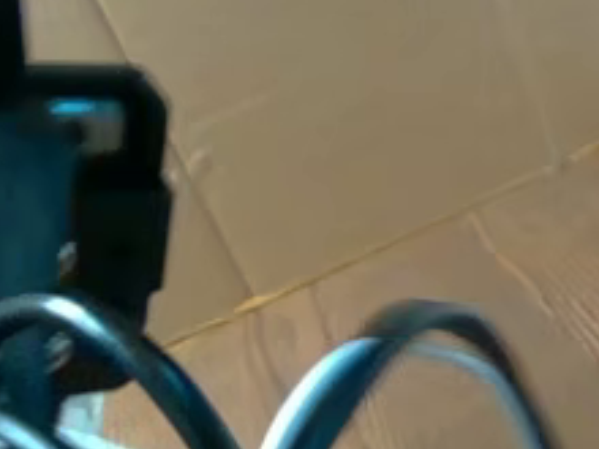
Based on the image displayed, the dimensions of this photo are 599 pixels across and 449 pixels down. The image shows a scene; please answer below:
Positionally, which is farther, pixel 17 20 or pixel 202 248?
pixel 202 248

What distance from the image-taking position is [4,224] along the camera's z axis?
14.0 centimetres

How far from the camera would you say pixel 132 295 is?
198mm

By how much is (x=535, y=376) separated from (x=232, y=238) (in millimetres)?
432

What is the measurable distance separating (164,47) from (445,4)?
0.30m

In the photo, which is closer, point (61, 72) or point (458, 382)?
point (61, 72)

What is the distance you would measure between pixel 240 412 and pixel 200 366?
0.450 ft

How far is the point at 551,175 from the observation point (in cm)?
101.6

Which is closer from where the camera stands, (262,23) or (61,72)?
(61,72)

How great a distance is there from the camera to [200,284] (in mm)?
1025

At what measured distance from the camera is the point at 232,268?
1023mm

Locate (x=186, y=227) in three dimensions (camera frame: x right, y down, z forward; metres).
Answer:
(-0.125, 0.005, 1.004)

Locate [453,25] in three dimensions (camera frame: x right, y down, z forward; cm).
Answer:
(16.6, -21.2, 96.3)

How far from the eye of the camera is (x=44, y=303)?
0.12m

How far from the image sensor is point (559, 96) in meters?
1.00

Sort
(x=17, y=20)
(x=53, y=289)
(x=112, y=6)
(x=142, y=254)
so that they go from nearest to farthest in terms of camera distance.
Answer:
(x=53, y=289) → (x=17, y=20) → (x=142, y=254) → (x=112, y=6)

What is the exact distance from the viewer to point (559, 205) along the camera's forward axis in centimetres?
93.3

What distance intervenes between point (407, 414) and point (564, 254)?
24.5cm

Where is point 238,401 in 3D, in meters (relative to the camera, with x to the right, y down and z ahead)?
(-0.059, 0.173, 0.856)

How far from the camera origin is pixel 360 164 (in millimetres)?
1000

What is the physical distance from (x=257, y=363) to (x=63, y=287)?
0.78m

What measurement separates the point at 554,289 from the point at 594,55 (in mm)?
336

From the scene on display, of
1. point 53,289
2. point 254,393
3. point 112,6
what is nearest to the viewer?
point 53,289
